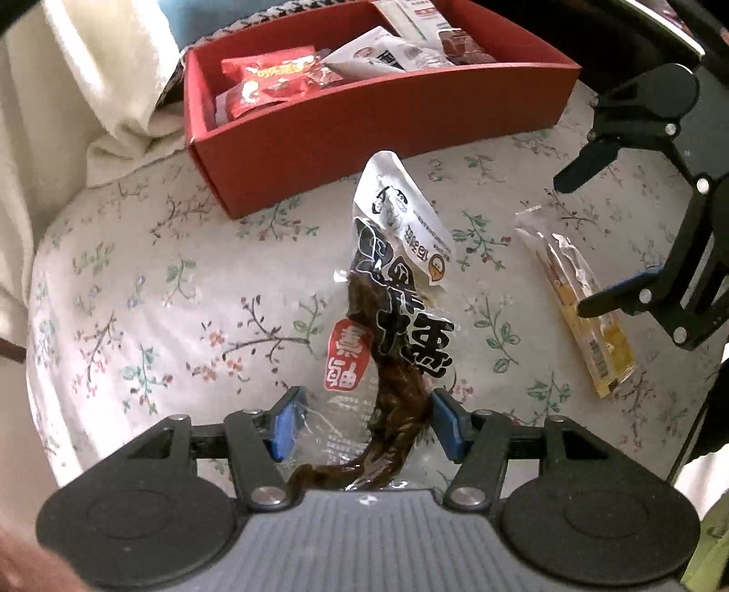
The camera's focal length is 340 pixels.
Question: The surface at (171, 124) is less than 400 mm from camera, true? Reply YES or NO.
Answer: YES

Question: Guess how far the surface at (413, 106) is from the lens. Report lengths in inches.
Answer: 7.0

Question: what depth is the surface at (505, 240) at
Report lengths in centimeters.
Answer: 19.7

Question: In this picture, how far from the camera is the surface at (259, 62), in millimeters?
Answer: 203

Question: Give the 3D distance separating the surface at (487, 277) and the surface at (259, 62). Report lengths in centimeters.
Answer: 23.6

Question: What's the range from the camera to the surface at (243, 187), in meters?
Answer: 0.183

